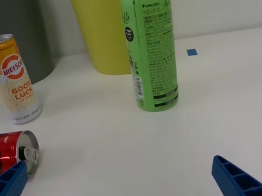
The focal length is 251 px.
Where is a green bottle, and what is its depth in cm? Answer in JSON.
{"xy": [149, 38], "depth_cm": 30.8}
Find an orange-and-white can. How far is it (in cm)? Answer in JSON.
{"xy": [9, 79], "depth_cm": 36.2}
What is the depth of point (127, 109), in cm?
38.0
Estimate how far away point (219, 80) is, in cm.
41.1
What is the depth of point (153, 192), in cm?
24.2
